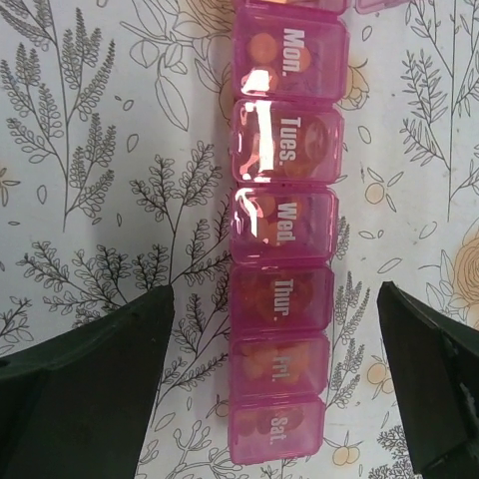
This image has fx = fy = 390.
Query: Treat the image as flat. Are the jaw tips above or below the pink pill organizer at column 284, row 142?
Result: Below
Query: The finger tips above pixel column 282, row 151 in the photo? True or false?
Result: False
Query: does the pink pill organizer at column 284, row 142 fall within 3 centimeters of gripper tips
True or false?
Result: False
